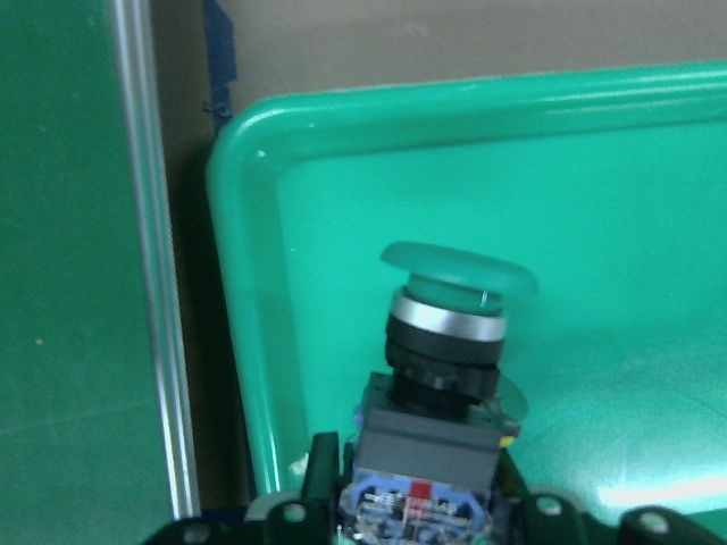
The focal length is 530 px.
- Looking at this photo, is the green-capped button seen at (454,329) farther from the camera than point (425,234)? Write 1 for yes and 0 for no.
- 0
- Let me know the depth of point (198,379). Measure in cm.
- Roughly 22.1 cm.
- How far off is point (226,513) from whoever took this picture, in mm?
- Depth: 240 mm.
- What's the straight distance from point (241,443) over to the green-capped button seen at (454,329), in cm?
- Estimated: 14.7 cm.
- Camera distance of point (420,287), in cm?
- Point (420,287) sits about 13.0 cm away.
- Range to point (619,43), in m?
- About 0.195 m.
